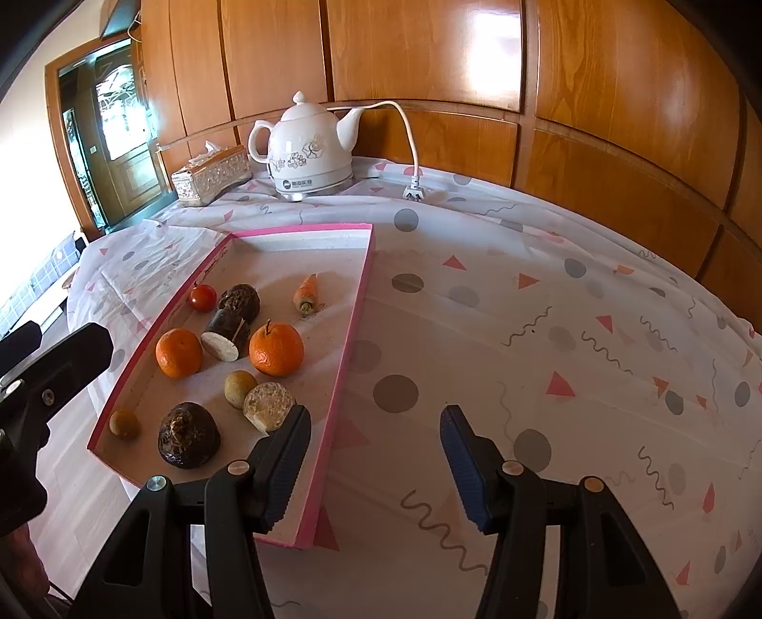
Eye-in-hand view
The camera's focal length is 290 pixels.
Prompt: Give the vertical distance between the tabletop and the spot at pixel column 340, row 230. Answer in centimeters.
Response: Its height is 2.3cm.

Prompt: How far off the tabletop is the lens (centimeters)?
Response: The camera is at 17.6cm.

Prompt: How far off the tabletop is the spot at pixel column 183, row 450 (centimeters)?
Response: It's 2.2cm up.

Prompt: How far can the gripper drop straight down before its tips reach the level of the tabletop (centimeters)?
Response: The tips are 5.6cm up.

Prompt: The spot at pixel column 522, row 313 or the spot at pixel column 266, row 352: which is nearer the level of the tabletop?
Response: It's the spot at pixel column 522, row 313.

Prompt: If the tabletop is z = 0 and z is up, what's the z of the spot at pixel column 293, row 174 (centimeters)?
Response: Its height is 4.2cm.

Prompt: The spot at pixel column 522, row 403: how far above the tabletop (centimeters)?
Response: Its height is 0.0cm.

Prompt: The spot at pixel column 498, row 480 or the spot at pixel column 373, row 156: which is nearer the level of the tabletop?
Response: It's the spot at pixel column 373, row 156.

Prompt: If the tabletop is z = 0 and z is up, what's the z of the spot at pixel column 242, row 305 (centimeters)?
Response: It's 2.0cm up.

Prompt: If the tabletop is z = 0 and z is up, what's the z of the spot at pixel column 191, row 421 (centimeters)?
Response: It's 2.5cm up.

